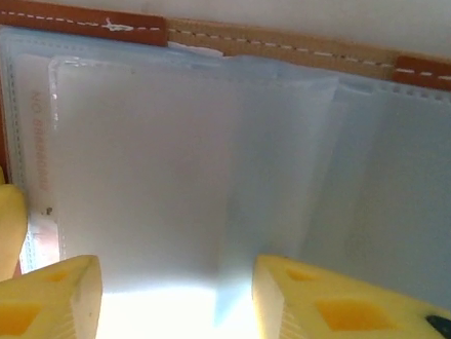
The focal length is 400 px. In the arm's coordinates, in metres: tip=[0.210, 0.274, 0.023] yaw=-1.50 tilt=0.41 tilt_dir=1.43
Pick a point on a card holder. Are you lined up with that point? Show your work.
Card holder: pixel (176, 162)
Where the gripper would land: (186, 260)
Gap right in the image ≈ -0.002 m
Gap up in the image ≈ 0.026 m
Image right, in the arm's axes = (cos(yaw), sin(yaw)) = (cos(-1.50), sin(-1.50)) = (0.071, -0.997)
Image up, in the arm's axes = (-sin(yaw), cos(yaw)) = (0.997, 0.071)
Move = gap right · image right + gap up · image up = -0.002 · (0.071, -0.997) + 0.026 · (0.997, 0.071) = (0.026, 0.004) m
New position = tip + move = (0.210, 0.274) + (0.026, 0.004) = (0.236, 0.278) m
Length of the move = √(0.026² + 0.004²) = 0.026 m
Lined up (within 0.02 m)? 0.026 ≥ 0.02, so no
